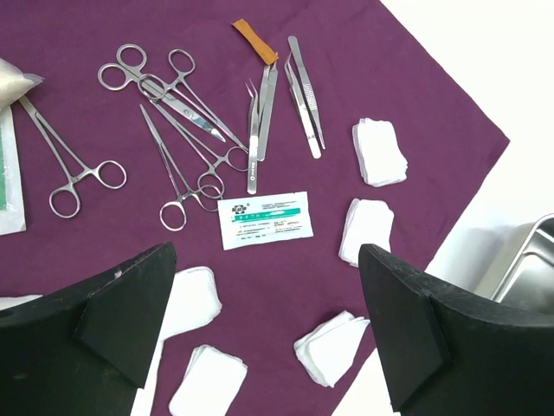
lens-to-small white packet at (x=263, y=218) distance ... 13.5 inches
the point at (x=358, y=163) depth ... 15.0 inches
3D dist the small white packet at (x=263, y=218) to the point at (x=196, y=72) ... 6.5 inches
